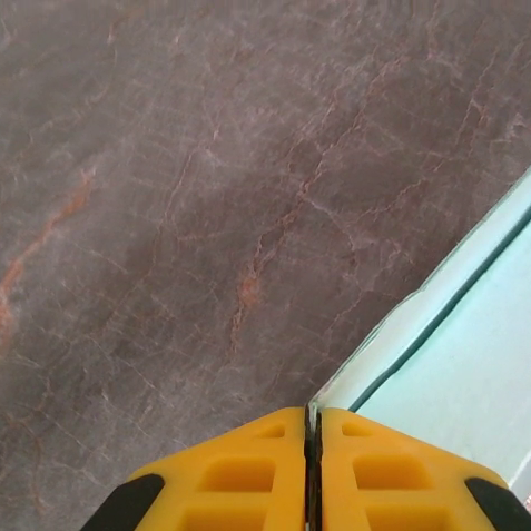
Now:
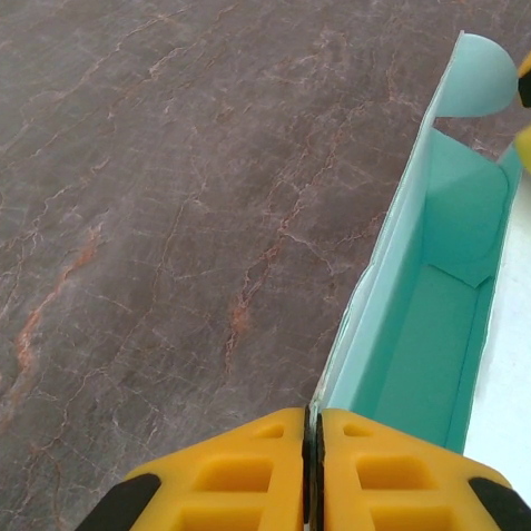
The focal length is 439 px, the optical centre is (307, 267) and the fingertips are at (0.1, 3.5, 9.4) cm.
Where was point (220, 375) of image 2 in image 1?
[224, 352]
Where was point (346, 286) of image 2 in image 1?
[368, 265]
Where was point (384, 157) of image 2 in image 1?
[418, 123]
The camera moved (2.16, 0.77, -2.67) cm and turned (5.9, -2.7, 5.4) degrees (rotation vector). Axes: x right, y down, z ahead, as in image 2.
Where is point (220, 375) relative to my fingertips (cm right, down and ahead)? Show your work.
In image 1: (224, 352)
Lens distortion: small
With the camera's turn undone = (224, 352) rotated by (-5.9, 2.7, -5.4) degrees = (254, 406)
Disparity in x = 254 − 220 = 34 px
Pixels from centre = 254 − 307 = -53 px
Depth = (focal length × move right − pixels from centre × move ahead) / disparity = (439 × 2.16 − (-53) × (-2.67)) / 34 = (948.24 − 141.51) / 34 = 806.73 / 34 = 23.7 cm
Right of the camera = (x − centre x) × depth / focal length = (220 − 307) × 23.7 / 439 = -4.7 cm
Down from the camera = (y − centre y) × depth / focal length = (375 − 267) × 23.7 / 439 = 5.8 cm
Offset = (right, down, depth) − fingertips = (-4.7, 5.8, 23.7) − (0.1, 3.5, 9.4) = (-4.8, 2.3, 14.3) cm
Between the fingers? no
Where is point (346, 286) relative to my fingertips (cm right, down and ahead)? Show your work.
In image 1: (368, 265)
Lens distortion: small
With the camera's turn undone = (368, 265) rotated by (-5.9, 2.7, -5.4) degrees = (391, 304)
Disparity in x = 391 − 346 = 45 px
Pixels from centre = 391 − 307 = 84 px
Depth = (focal length × move right − pixels from centre × move ahead) / disparity = (439 × 2.16 − 84 × (-2.67)) / 45 = (948.24 − (-224.28)) / 45 = 1172.52 / 45 = 26.1 cm
Right of the camera = (x − centre x) × depth / focal length = (346 − 307) × 26.1 / 439 = 2.3 cm
Down from the camera = (y − centre y) × depth / focal length = (286 − 267) × 26.1 / 439 = 1.1 cm
Offset = (right, down, depth) − fingertips = (2.3, 1.1, 26.1) − (0.1, 3.5, 9.4) = (2.2, -2.4, 16.7) cm
Between the fingers? no
